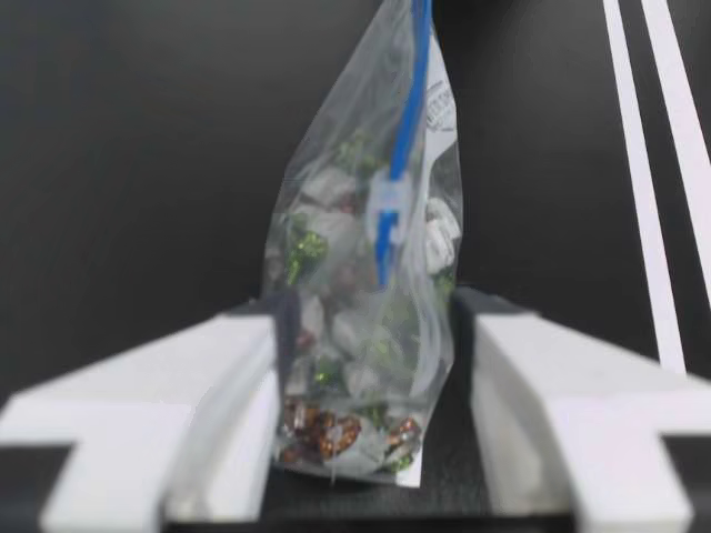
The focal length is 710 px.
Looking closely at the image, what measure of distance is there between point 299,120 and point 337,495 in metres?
0.200

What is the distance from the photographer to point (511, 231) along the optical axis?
0.349 metres

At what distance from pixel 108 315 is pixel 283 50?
195mm

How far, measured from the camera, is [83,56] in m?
0.393

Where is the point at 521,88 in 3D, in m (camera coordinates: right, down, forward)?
(0.085, -0.103, 0.417)

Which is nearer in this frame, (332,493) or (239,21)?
(332,493)

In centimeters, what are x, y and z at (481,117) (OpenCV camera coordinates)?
(5.9, -8.2, 39.9)

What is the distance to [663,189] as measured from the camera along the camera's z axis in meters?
0.375

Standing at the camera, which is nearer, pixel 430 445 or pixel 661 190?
pixel 430 445

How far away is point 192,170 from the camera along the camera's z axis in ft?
1.145

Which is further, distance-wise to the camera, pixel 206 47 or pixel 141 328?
pixel 206 47

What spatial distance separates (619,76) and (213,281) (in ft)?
0.914

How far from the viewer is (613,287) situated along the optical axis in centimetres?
33.3

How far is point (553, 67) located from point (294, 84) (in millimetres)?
159

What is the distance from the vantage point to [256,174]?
1.152 ft

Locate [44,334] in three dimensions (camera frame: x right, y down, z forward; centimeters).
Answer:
(-13.5, 2.9, 28.8)

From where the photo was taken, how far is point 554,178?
374 mm

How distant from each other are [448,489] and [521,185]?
0.167 metres

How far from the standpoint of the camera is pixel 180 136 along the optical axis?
1.190 feet

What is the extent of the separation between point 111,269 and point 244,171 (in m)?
0.081

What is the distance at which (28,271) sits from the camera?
30.5 centimetres
